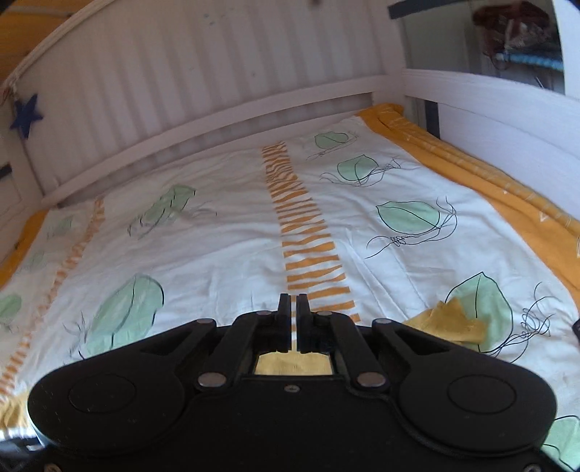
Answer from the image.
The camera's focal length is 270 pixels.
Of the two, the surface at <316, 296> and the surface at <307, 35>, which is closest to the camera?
The surface at <316, 296>, I think.
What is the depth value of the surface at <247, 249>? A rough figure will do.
Close to 563 millimeters.
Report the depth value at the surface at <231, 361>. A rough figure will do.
64 millimeters from the camera.
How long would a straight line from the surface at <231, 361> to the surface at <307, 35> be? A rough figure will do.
Close to 1206 millimeters.
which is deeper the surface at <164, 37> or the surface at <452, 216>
The surface at <164, 37> is further away.
